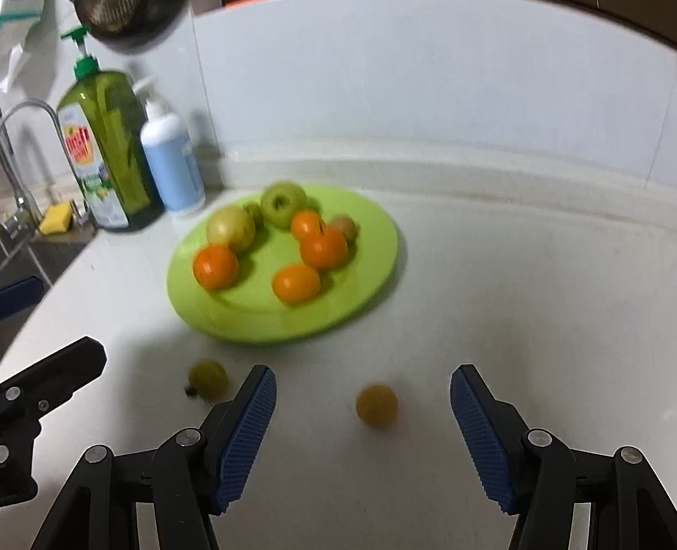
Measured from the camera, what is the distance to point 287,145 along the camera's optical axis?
410mm

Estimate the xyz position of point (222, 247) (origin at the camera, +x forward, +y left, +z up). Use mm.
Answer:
(285, 102, 24)

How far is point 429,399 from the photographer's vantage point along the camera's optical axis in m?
0.207

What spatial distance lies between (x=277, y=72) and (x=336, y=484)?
1.325ft

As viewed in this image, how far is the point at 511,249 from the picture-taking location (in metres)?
0.308

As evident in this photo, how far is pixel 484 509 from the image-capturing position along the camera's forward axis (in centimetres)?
14.7

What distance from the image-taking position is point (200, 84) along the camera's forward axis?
36.8cm

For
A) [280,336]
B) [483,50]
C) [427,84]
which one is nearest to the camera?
[280,336]

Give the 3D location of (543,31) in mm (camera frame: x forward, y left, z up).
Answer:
(237, -207, 255)

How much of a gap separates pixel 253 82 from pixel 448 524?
0.459 metres

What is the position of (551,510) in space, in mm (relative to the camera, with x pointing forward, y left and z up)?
(45, -41, -46)

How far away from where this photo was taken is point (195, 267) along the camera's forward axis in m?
0.279

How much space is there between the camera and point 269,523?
6.10 inches

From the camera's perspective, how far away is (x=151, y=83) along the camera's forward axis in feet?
0.992

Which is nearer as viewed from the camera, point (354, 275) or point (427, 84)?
point (354, 275)

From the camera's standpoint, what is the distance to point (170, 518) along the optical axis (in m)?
0.048

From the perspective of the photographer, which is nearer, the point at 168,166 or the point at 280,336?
the point at 280,336

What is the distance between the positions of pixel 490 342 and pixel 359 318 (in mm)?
104

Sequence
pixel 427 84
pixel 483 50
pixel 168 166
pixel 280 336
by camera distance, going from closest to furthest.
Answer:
1. pixel 280 336
2. pixel 483 50
3. pixel 427 84
4. pixel 168 166

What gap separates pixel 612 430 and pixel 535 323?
109mm

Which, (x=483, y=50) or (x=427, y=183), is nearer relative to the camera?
(x=483, y=50)

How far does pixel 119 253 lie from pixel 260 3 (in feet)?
1.137

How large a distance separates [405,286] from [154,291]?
0.812 ft
